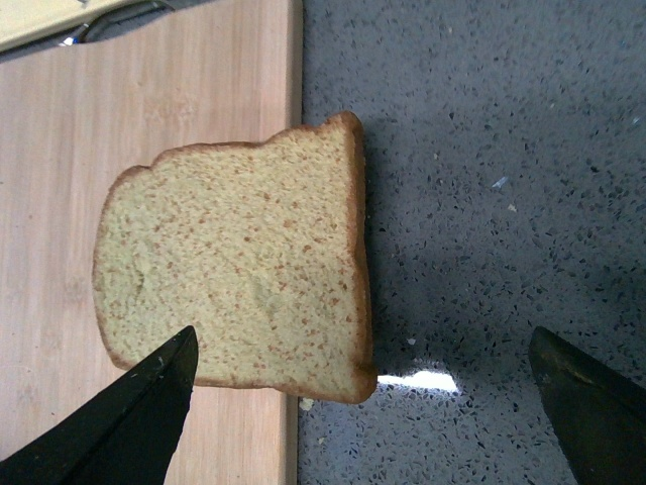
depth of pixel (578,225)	155 millimetres
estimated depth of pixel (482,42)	173 millimetres
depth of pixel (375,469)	177 millimetres
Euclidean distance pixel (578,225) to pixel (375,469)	133 millimetres
